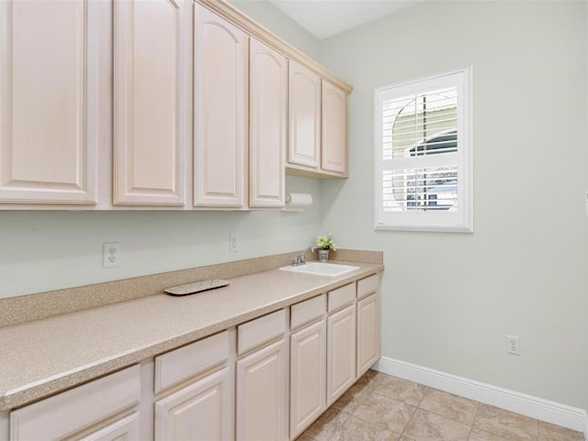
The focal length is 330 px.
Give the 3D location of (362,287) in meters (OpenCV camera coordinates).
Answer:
(0.52, 0.51, 2.49)

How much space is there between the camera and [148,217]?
1.79m

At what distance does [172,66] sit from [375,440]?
231 cm

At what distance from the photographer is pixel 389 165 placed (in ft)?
9.04

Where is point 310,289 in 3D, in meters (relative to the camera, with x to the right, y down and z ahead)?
(0.09, 0.40, 1.91)

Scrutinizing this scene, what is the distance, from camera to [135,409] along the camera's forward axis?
1.11 metres

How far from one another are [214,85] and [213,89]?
2cm

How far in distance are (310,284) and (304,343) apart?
0.35m

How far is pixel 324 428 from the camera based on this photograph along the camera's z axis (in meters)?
2.07

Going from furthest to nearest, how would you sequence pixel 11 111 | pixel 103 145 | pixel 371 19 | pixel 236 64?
pixel 371 19 > pixel 236 64 > pixel 103 145 > pixel 11 111

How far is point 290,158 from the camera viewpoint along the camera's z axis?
228 cm

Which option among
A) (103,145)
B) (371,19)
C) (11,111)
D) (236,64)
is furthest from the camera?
(371,19)

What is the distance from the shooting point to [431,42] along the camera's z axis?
254 cm

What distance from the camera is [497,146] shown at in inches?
89.0

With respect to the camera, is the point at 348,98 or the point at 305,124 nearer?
the point at 305,124

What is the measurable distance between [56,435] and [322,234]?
8.00ft

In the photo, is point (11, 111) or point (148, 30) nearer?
point (11, 111)

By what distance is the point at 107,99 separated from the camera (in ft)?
4.43

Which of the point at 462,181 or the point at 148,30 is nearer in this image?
the point at 148,30

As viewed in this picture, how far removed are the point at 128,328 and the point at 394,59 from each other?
271cm

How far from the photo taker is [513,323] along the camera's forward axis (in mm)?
2232

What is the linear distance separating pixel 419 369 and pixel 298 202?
1642 mm

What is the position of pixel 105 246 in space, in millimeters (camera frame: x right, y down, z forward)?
(-900, 125, 1609)
